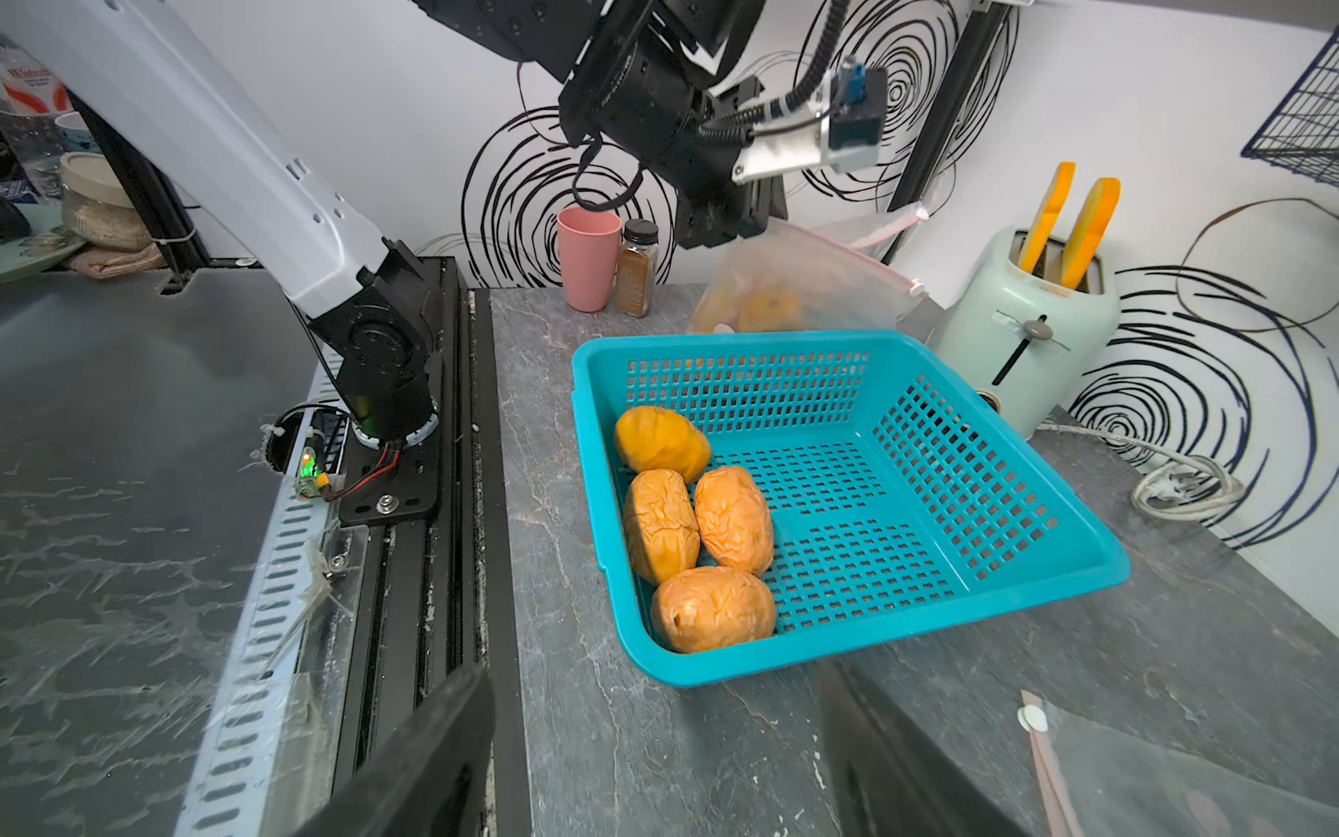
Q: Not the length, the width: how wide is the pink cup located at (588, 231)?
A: 69 mm
